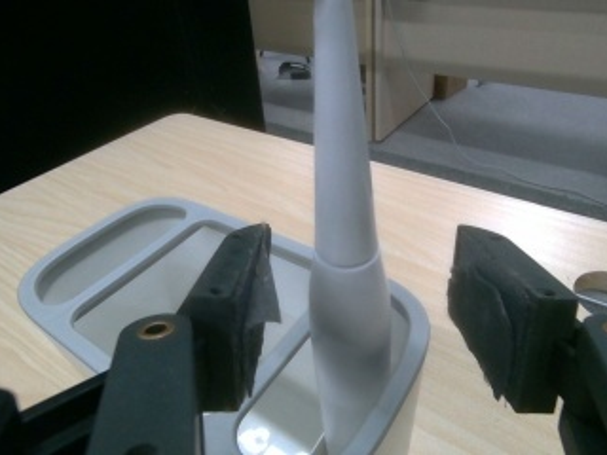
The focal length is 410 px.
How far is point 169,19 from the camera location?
1027 mm

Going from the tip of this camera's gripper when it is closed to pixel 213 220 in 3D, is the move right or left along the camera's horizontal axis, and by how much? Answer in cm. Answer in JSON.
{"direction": "left", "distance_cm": 5.3}

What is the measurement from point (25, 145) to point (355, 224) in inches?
38.86

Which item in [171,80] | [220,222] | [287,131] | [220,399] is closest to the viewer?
[220,399]

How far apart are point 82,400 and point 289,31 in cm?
164.0

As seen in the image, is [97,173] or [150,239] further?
[97,173]

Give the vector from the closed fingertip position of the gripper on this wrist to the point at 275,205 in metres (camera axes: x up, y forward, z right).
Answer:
(0.026, 0.261, -0.039)

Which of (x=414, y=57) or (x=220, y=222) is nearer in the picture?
(x=220, y=222)

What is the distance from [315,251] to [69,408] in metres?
0.057

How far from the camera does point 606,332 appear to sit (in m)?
0.063

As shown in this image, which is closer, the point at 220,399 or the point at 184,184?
the point at 220,399

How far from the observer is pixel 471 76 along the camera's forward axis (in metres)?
1.287

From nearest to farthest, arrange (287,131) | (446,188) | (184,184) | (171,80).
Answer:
(446,188), (184,184), (171,80), (287,131)

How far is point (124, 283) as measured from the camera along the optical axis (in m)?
0.163

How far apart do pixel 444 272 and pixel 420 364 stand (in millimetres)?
187

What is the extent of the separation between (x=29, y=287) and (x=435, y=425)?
19.5cm

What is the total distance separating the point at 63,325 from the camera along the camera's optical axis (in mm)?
140

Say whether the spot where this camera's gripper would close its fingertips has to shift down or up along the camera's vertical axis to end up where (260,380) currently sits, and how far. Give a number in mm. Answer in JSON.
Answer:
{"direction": "down", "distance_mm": 36}

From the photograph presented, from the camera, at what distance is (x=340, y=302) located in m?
0.101

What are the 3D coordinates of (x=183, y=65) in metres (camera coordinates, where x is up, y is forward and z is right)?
(0.428, 1.101, -0.316)

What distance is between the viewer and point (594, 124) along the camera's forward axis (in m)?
1.525

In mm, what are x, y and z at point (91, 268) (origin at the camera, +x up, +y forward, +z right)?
(-17, 177, -89)

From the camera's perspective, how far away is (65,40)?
2.833 ft

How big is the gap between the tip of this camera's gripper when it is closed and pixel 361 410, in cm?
4.8

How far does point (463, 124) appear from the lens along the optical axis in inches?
63.90

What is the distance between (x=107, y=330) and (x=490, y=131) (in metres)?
1.664

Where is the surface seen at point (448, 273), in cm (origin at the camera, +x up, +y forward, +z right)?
(-3.3, 28.8, 10.3)
